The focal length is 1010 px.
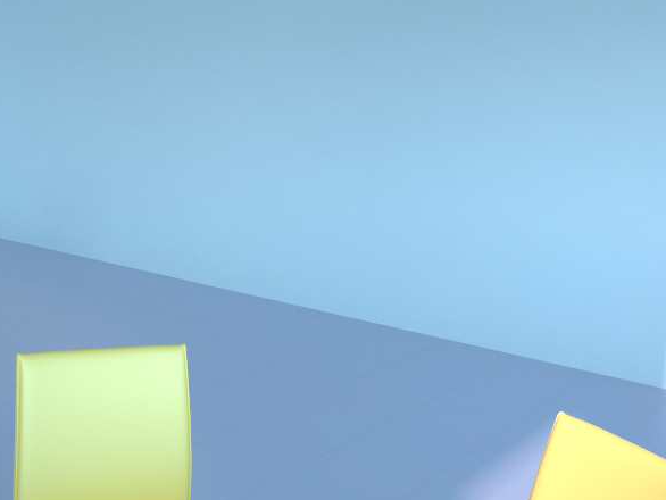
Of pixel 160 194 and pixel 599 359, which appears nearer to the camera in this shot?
pixel 599 359

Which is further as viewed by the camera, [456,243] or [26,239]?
[26,239]

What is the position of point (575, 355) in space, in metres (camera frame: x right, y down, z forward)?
(1.17, 0.51, 4.85)

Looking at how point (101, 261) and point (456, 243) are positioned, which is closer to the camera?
point (456, 243)

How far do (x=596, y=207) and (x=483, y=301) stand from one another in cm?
76

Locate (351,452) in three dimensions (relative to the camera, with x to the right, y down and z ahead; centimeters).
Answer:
(7, 71, 354)

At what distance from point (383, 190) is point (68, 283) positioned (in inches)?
77.4

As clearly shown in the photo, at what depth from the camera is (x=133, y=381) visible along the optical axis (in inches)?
82.1

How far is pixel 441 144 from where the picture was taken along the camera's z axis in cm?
518

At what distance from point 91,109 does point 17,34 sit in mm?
899

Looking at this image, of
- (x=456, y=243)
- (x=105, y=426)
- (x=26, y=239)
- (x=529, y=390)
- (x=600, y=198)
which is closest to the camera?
(x=105, y=426)

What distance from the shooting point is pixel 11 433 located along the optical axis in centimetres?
351

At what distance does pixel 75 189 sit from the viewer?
6.78m

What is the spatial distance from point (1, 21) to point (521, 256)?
4.20m

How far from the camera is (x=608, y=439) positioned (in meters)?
1.76

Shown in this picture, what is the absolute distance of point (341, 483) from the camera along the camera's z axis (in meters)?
3.27

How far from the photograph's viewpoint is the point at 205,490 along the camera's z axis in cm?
314

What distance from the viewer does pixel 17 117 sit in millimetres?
7057

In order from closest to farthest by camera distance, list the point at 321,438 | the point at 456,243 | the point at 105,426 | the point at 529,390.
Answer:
the point at 105,426, the point at 321,438, the point at 529,390, the point at 456,243

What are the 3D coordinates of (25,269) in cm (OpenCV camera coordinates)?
(-189, 12, 624)

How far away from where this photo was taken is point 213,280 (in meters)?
6.15

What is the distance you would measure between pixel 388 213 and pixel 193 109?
59.1 inches

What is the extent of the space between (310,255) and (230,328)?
78cm
